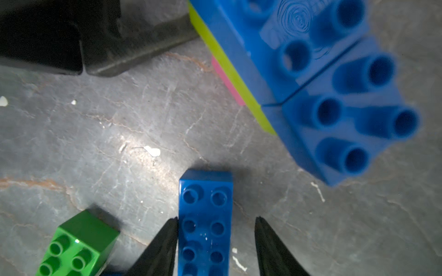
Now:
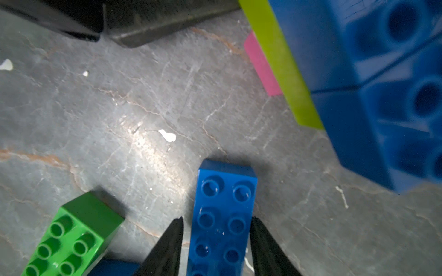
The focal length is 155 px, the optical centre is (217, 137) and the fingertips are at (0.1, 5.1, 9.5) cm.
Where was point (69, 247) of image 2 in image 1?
[68, 264]
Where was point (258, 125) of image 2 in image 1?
[234, 133]
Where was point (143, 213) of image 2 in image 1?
[137, 225]
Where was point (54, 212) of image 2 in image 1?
[53, 232]
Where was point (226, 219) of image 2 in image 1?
[207, 223]
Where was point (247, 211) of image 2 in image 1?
[226, 214]
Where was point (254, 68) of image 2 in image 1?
[224, 82]
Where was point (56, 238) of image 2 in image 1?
[55, 256]
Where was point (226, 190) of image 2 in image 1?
[205, 196]
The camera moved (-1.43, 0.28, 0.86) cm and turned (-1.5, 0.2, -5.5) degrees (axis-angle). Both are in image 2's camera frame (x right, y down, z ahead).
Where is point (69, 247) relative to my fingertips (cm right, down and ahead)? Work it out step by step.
Match in image 1: (68, 264)
Lens distortion: small
With the camera's turn undone = (68, 264) rotated by (1.5, -0.2, 5.5) degrees = (59, 243)
Disparity in x = 59 - 69 = -10 px
Pixels from centre = 59 - 217 = -158 px
Depth = (focal length · move right - pixels from centre · move ahead) / disparity = (155 · (-1.43) - (-158) · 0.86) / (-10) = (-221.65 - (-135.88)) / (-10) = -85.77 / (-10) = 8.6 cm
Right of the camera ≈ -8.2 cm
Down from the camera ≈ 5.7 cm
From the fingertips = (right, down, depth) - fingertips = (-8.2, 5.7, 8.6) - (0.1, 5.1, 9.5) = (-8.3, 0.6, -0.9) cm
If I closed now, would that point be between the fingertips? no
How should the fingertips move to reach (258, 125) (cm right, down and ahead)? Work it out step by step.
Match in image 1: (234, 133)
Lens distortion: small
With the camera's turn undone = (234, 133) rotated by (1.5, -0.2, 5.5) degrees = (234, 131)
Disparity in x = 234 - 258 = -24 px
Pixels from centre = 234 - 217 = 17 px
Depth = (focal length · move right - pixels from centre · move ahead) / disparity = (155 · (-1.43) - 17 · 0.86) / (-24) = (-221.65 - 14.62) / (-24) = -236.27 / (-24) = 9.8 cm
Right of the camera = (x - centre x) · depth / focal length = (258 - 217) · 9.8 / 155 = 2.6 cm
Down from the camera = (y - centre y) · depth / focal length = (125 - 137) · 9.8 / 155 = -0.8 cm
From the fingertips = (right, down, depth) - fingertips = (2.6, -0.8, 9.8) - (0.1, 5.1, 9.5) = (2.5, -5.9, 0.3) cm
If I closed now, would that point be between the fingertips? no
